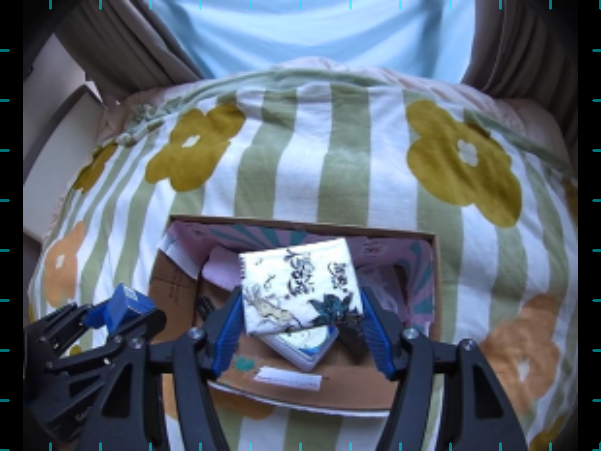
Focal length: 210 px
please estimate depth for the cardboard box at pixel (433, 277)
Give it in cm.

16.8

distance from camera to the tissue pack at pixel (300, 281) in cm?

10.6

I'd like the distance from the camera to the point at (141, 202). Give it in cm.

35.5

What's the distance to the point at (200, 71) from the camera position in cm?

59.5

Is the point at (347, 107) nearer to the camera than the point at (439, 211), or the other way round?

point at (439, 211)

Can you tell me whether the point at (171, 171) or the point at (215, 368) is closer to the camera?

point at (215, 368)

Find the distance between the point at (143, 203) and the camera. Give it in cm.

35.4

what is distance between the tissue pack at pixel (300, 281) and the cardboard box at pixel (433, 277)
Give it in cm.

13.8

